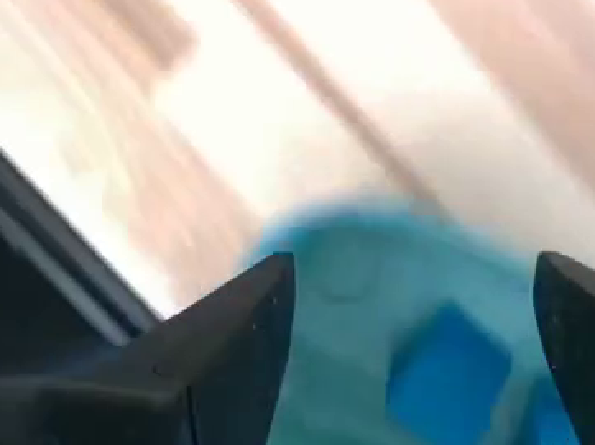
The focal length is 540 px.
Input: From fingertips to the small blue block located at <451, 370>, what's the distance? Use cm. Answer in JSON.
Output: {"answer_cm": 8.5}
